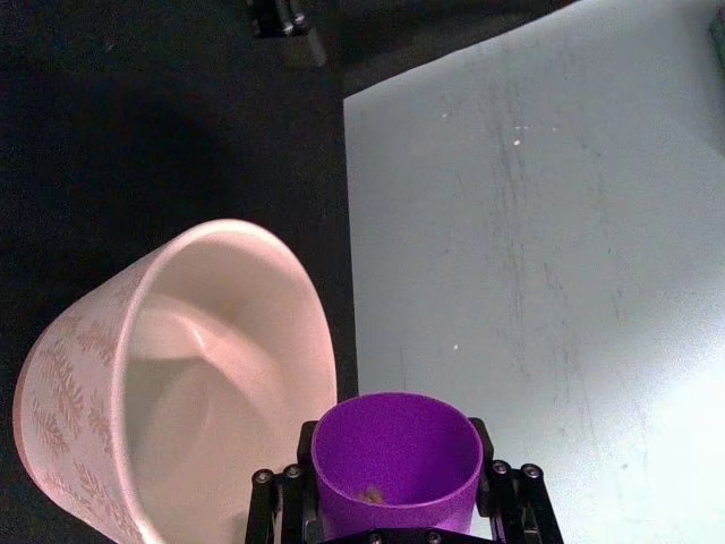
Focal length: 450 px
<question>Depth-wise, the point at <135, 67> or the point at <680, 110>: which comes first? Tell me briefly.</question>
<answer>Going with the point at <135, 67>.</answer>
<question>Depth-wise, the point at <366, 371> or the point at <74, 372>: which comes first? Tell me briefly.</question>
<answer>Going with the point at <74, 372>.</answer>
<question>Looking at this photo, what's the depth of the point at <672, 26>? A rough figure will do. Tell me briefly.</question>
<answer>Looks like 28 in.</answer>
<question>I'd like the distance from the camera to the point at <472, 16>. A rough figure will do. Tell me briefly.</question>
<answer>Somewhere near 29 in.</answer>
